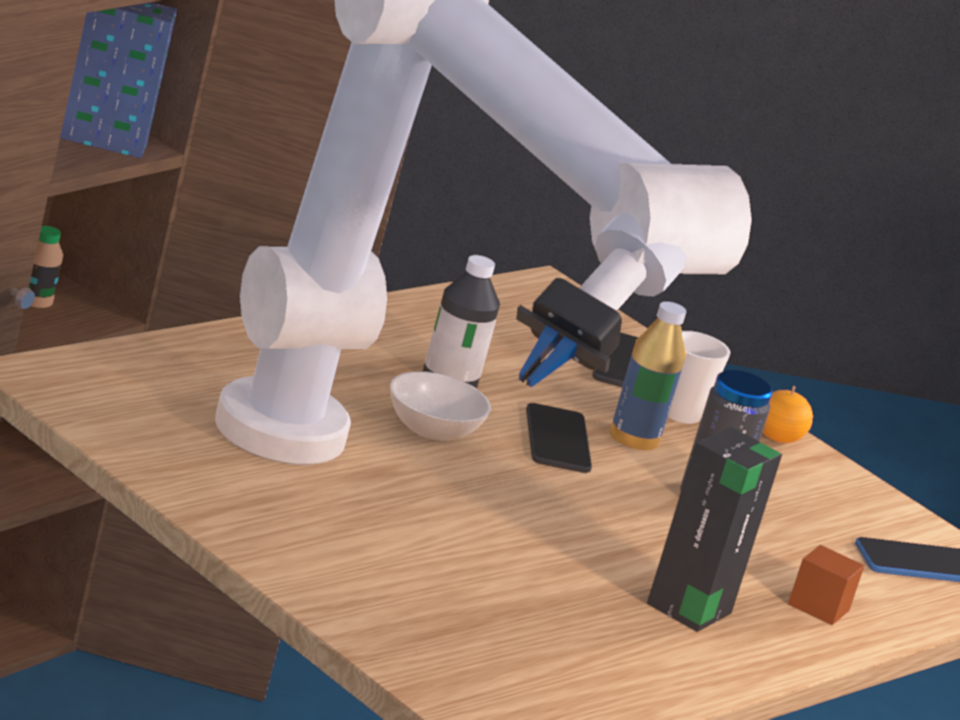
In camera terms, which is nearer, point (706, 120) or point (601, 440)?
point (601, 440)

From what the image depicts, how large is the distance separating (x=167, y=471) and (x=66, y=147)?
40.96 inches

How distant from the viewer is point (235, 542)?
3.438 m

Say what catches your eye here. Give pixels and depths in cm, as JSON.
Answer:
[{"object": "box", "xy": [714, 528], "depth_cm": 346.7}, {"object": "block", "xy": [826, 584], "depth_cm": 358.5}]

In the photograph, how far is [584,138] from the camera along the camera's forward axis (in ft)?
10.980

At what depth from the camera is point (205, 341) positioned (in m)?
3.842

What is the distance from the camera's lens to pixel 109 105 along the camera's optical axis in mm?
4476

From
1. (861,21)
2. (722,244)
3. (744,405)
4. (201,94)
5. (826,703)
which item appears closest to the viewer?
(722,244)

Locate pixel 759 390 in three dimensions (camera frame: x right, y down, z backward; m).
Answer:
(0.305, 0.033, -3.723)

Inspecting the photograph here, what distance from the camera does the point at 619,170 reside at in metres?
3.338

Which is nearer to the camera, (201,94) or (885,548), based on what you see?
(885,548)

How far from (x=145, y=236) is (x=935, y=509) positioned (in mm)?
1929

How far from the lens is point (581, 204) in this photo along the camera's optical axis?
619.3 cm

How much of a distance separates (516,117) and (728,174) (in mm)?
217

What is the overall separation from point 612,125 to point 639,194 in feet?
0.292

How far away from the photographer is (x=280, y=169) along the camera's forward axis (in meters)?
4.551

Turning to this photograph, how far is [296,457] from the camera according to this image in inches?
142.33

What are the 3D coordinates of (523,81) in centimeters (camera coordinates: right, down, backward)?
(4.3, -27.5, -336.2)
